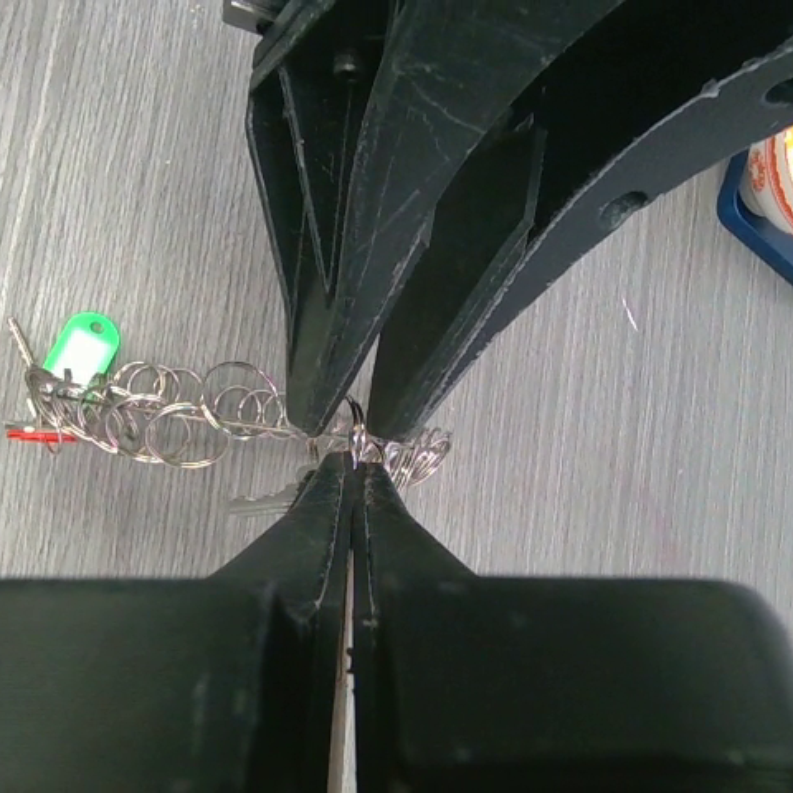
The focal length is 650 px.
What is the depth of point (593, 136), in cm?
10.7
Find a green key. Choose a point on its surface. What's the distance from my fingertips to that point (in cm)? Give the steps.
Where the fingertips would meet: pixel (352, 474), depth ≈ 14.9 cm
Green key: pixel (88, 342), depth ≈ 27.1 cm
Ahead = object depth - fingertip depth = 27.1 - 14.9 = 12.2 cm
Right of the fingertips ≈ -11.3 cm
Down from the fingertips ≈ -4.0 cm
Distance = √(ahead² + right² + down²) = √(12.2² + (-11.3)² + (-4.0)²) = 17.1 cm
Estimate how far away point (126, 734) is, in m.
0.030
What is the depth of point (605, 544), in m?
0.398
